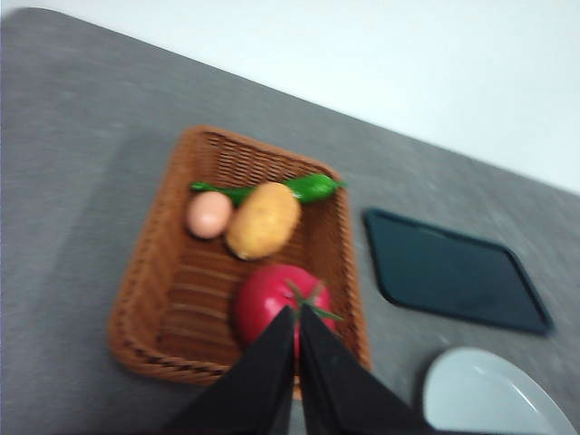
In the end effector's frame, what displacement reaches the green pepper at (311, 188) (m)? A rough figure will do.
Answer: The fingertips will meet the green pepper at (311, 188) after a gripper-frame move of 0.02 m to the right, 0.06 m down and 0.35 m forward.
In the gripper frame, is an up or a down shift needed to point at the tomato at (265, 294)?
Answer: To aim directly at the tomato at (265, 294), the end effector must shift, in its own frame, down.
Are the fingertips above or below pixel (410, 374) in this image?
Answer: The fingertips appear above pixel (410, 374) in the image.
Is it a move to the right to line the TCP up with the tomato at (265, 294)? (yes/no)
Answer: No.
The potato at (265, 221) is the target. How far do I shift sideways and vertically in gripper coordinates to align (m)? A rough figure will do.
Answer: Aligning the claw with the potato at (265, 221) in the gripper's frame takes 0.03 m to the left and 0.07 m down.
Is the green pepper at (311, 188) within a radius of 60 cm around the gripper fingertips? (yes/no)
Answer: Yes.
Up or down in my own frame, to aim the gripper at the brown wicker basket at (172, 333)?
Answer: To aim directly at the brown wicker basket at (172, 333), the end effector must shift, in its own frame, down.
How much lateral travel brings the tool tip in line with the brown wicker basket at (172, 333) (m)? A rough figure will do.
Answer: To be in line with the brown wicker basket at (172, 333), the fingertips should slide 0.10 m to the left.
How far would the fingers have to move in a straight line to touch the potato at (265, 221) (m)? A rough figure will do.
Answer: The potato at (265, 221) lies roughly 0.27 m from the fingertips.
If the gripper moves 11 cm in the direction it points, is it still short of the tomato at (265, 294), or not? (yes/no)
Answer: Yes.
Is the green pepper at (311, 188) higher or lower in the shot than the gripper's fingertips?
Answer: In the shot, the green pepper at (311, 188) appears higher than the gripper's fingertips.
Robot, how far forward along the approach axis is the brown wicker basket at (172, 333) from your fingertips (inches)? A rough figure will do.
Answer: Along the tool axis, the brown wicker basket at (172, 333) sits beyond the tool tip by 7 in.
